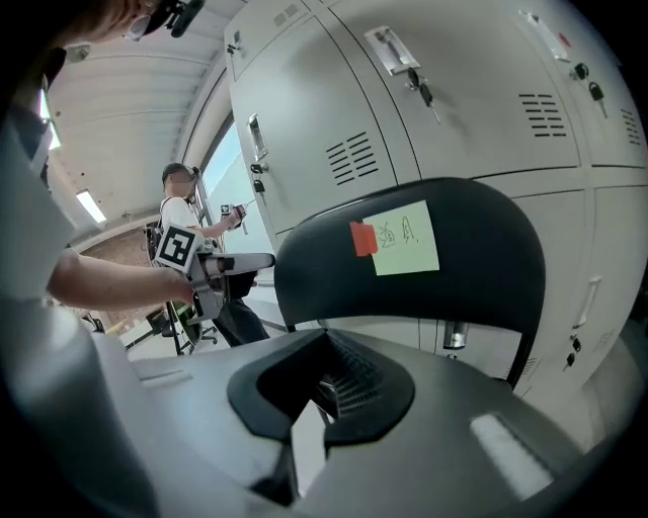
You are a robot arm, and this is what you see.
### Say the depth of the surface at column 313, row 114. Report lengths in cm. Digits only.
19.6

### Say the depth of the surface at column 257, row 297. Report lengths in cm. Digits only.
167.9

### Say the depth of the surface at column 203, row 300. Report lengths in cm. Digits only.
19.1

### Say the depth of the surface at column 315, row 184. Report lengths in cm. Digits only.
24.3

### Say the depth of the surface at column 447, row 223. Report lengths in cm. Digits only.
14.5

